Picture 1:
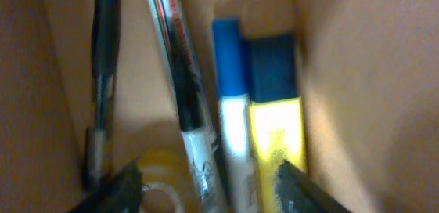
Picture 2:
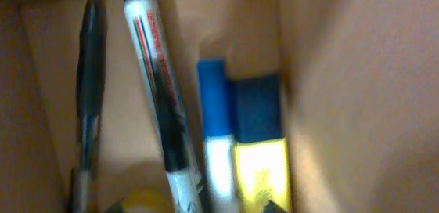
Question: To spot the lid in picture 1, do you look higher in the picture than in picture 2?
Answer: yes

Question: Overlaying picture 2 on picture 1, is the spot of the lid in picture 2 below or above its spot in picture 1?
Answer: below

